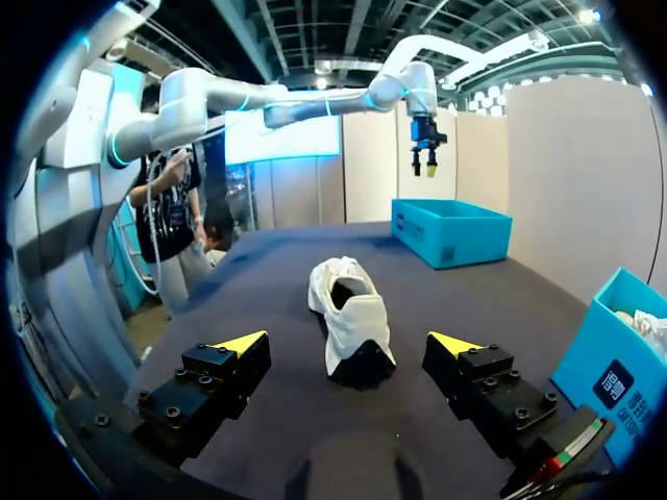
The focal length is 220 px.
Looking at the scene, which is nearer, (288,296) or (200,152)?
(288,296)

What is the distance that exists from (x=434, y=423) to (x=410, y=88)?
2.481ft

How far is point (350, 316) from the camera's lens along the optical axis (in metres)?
0.226

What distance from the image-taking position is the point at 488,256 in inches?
22.60

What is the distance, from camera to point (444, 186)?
7.753 ft

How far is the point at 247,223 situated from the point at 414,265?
2027 mm

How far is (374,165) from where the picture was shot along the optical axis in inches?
81.09

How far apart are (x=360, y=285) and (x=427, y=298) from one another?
0.205 metres

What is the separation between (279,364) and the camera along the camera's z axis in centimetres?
27.9

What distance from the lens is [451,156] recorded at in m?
2.238

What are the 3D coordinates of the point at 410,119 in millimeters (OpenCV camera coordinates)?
(682, -1507, 2010)

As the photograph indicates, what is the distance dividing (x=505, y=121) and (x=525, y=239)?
1151mm

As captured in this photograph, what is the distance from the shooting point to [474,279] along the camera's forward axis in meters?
0.489

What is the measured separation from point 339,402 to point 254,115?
6.777 ft

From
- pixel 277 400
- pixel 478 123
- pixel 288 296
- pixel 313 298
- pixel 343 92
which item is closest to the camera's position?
pixel 277 400

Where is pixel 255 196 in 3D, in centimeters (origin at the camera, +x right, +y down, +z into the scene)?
(-97.0, -62.9, 210.7)

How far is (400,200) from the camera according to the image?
32.78 inches

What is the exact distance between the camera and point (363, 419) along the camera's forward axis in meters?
0.199

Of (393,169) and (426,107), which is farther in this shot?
(393,169)

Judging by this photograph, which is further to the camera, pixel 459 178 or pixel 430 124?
pixel 459 178

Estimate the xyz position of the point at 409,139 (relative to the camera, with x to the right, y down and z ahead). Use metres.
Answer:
(0.668, -1.284, 2.098)

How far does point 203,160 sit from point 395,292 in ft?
7.910

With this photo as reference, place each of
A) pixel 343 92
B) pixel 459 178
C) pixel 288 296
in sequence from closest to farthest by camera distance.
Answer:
pixel 288 296 → pixel 343 92 → pixel 459 178
